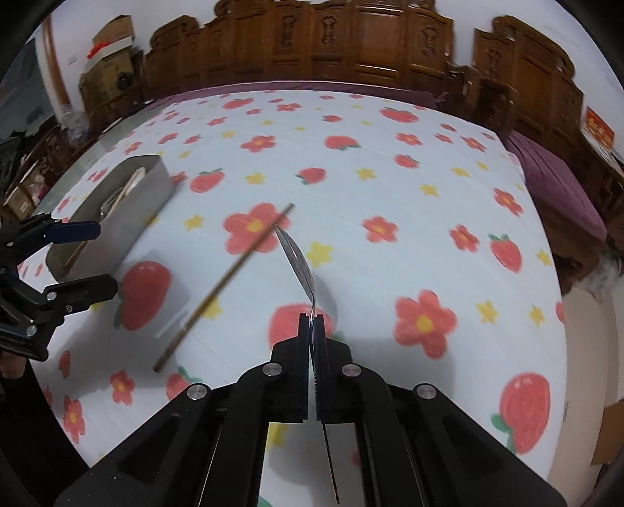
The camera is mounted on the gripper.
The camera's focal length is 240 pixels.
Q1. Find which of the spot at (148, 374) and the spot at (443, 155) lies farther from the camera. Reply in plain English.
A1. The spot at (443, 155) is the more distant one.

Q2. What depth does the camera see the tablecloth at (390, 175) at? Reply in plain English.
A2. About 27.5 centimeters.

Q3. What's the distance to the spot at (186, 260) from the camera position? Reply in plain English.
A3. 21.8 centimeters, roughly.

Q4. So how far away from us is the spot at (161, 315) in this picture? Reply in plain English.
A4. Around 18.4 centimeters.

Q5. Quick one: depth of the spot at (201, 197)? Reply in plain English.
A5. 27.1 centimeters from the camera.

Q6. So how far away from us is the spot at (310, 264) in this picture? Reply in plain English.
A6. The camera is 20.7 centimeters from the spot at (310, 264).

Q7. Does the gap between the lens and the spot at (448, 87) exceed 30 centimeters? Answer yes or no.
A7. Yes

